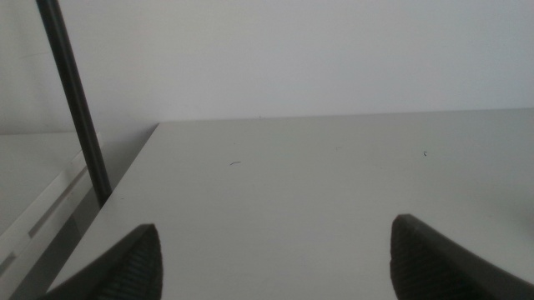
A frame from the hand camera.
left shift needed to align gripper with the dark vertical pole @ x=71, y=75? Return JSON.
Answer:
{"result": true}
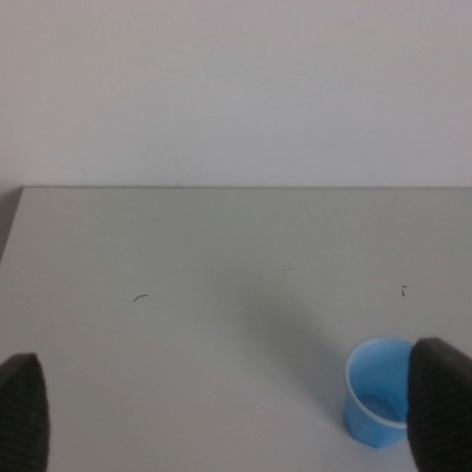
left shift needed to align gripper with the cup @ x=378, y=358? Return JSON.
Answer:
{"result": false}
